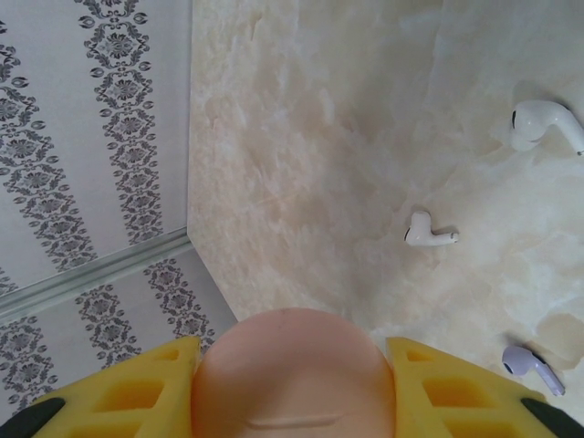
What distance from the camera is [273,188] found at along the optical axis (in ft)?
1.236

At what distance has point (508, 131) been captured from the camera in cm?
17.0

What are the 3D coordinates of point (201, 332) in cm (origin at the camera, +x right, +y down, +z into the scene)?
(-18.2, 21.9, 71.4)

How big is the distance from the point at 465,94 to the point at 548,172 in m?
0.054

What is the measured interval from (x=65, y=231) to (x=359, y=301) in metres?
0.523

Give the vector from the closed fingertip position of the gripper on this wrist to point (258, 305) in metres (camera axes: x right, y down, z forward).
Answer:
(-0.052, 0.090, 0.452)

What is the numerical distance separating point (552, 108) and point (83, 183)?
57.7 cm

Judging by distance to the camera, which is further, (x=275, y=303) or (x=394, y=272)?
(x=275, y=303)

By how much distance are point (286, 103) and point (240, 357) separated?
262 millimetres

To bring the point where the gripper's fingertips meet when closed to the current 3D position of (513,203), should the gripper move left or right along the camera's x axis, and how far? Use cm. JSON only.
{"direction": "right", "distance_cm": 11.1}

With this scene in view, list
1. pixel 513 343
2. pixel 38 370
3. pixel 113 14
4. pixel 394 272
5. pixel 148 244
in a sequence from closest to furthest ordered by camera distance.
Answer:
pixel 513 343
pixel 394 272
pixel 113 14
pixel 38 370
pixel 148 244

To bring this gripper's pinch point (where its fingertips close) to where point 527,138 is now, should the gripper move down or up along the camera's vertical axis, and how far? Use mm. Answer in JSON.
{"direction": "up", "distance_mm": 72}

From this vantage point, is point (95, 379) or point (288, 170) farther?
point (288, 170)

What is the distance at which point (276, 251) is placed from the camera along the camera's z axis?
16.82 inches

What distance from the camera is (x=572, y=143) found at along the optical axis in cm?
14.6

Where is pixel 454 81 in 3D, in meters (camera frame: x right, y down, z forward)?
(0.083, -0.072, 0.182)

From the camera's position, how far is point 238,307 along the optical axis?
0.635 metres

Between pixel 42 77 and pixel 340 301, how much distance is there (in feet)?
1.314

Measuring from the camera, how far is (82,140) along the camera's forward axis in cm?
48.0

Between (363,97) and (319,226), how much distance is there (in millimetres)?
131

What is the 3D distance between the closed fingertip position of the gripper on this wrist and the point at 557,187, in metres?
0.147

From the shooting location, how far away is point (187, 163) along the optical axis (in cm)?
62.7

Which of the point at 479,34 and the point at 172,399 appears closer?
the point at 172,399

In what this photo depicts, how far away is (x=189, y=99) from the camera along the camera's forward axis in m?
0.509

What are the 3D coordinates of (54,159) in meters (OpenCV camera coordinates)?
(-0.319, -0.085, 0.476)

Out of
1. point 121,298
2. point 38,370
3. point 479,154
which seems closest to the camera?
point 479,154

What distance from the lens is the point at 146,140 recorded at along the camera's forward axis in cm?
54.2
